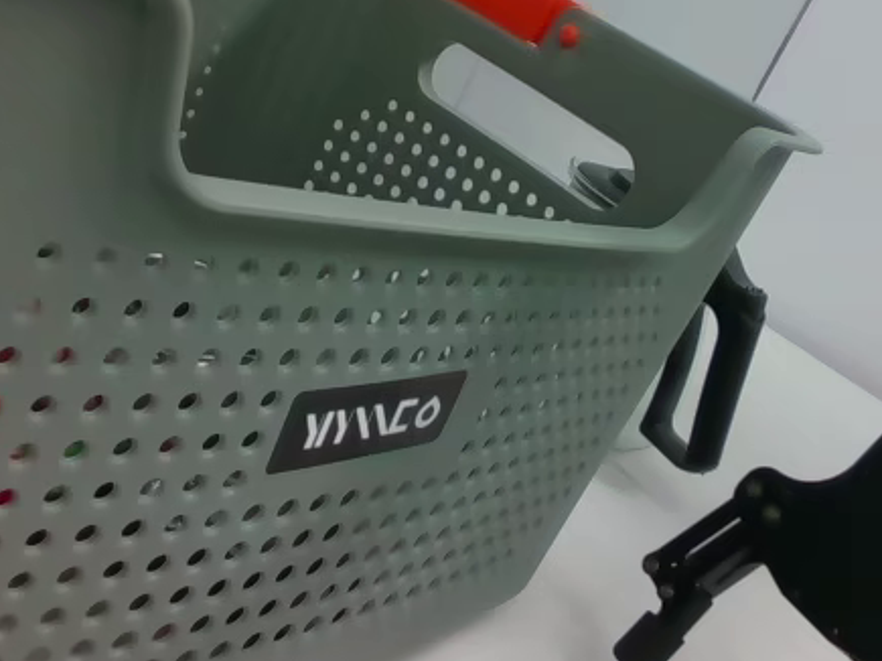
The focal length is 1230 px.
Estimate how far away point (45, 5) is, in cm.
17.7
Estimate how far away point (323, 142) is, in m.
0.534
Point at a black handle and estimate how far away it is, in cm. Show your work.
Position in the image: (735, 301)
Edge pixels: (674, 462), (741, 260)
Apparent size = √((741 - 674)² + (462 - 260)²) = 213 px
Real size ≈ 10.0 cm
Distance from the camera = focal length · real size / apparent size = 1230 · 10.0 / 213 = 57.7 cm
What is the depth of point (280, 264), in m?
0.239
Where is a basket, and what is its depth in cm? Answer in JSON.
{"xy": [213, 428], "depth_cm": 25.2}
